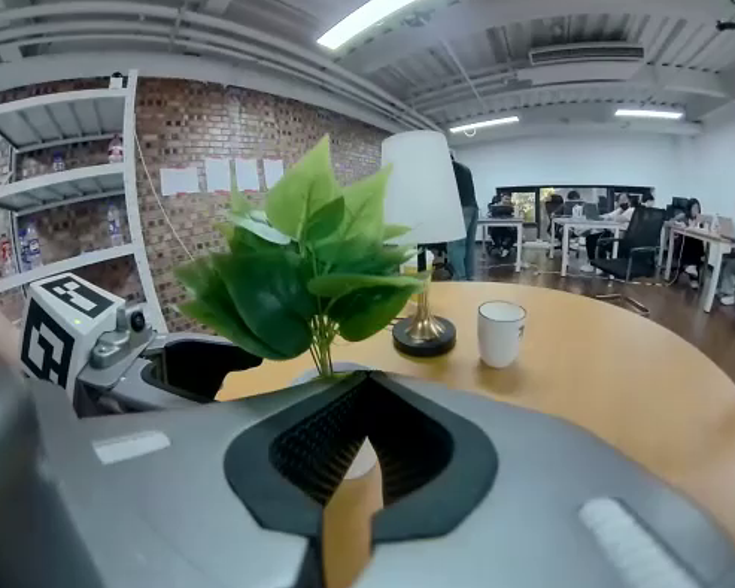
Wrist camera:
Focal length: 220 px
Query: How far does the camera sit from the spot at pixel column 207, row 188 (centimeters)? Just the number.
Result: 156.2
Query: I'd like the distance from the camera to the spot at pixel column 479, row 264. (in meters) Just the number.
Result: 3.585
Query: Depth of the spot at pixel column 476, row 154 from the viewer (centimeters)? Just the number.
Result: 422.6
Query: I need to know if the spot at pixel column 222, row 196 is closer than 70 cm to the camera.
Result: nope
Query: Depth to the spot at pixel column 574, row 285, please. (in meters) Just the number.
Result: 2.241
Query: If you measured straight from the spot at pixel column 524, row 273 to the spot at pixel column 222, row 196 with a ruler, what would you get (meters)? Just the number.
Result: 3.784
